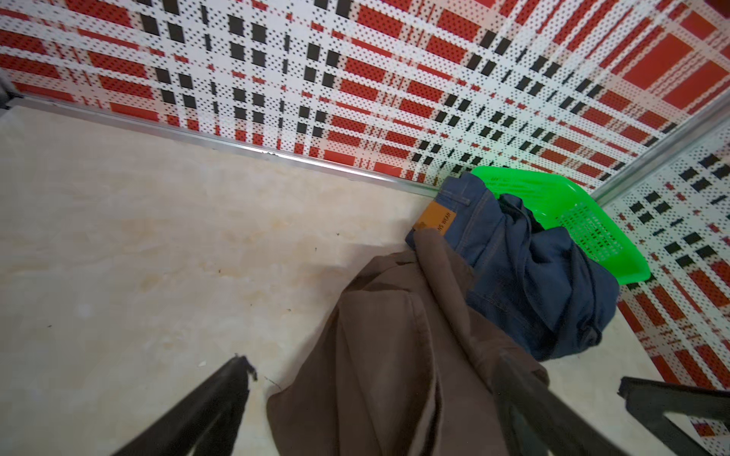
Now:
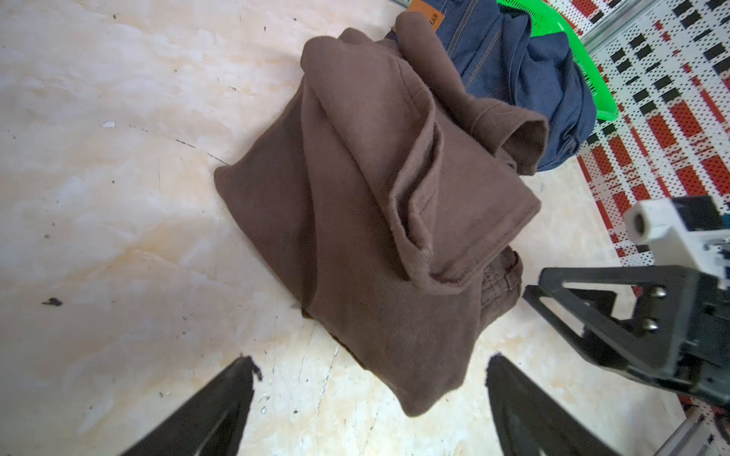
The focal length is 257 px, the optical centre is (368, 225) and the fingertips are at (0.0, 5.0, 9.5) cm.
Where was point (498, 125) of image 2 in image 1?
[496, 374]
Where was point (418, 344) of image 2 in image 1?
out of view
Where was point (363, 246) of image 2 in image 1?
out of view
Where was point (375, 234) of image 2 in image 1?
out of view
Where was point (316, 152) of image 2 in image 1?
[344, 390]
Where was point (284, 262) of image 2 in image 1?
out of view
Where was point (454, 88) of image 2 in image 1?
[460, 322]
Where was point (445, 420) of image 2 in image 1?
out of view
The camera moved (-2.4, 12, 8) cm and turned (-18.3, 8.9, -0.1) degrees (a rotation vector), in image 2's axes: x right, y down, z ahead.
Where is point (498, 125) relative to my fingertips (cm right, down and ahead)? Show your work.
Match in image 1: (496, 374)
Lens distortion: small, but non-square pixels can throw off triangulation
Depth ≈ 20.2 cm
Right of the camera ≈ 10.2 cm
Down from the camera ≈ -7.4 cm
From the fingertips = (right, down, depth) − fingertips = (10.2, -7.4, 20.2) − (0.0, 5.0, 9.5) = (10.2, -12.4, 10.7) cm
Between the fingers? no
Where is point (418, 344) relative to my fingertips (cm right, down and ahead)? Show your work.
Match in image 1: out of view, so can't triangulate
Depth ≈ 15.3 cm
Right of the camera ≈ 2.9 cm
Down from the camera ≈ 6.7 cm
From the fingertips = (right, down, depth) − fingertips = (2.9, 6.7, 15.3) − (0.0, 5.0, 9.5) = (2.9, 1.7, 5.8) cm
Between the fingers? no
